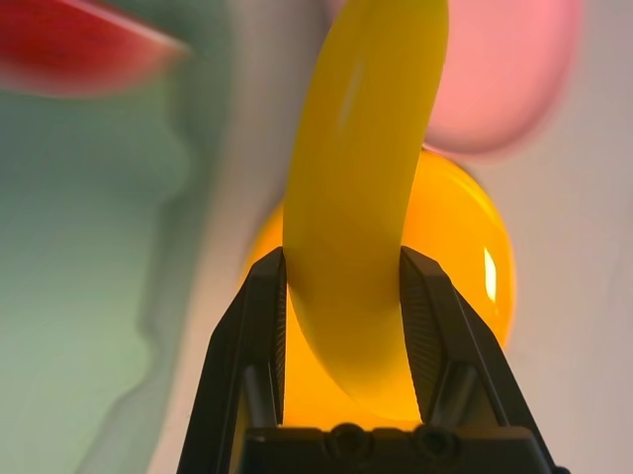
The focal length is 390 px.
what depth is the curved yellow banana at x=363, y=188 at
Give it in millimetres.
107 mm
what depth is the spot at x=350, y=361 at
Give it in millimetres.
133 mm
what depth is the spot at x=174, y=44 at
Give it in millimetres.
186 mm
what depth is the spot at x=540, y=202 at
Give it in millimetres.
290 mm
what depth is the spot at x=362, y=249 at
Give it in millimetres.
115 mm
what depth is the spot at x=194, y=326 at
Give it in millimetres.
211 mm
